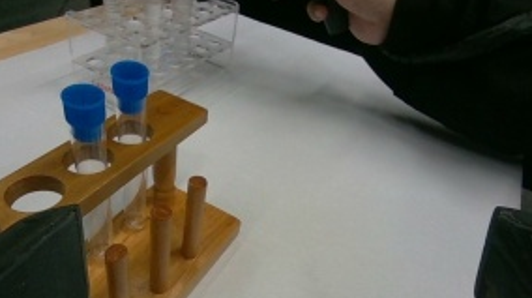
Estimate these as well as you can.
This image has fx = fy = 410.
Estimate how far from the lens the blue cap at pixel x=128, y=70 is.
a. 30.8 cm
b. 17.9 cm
b
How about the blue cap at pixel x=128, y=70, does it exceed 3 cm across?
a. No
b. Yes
a
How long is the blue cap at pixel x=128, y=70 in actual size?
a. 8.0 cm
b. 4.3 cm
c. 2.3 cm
c
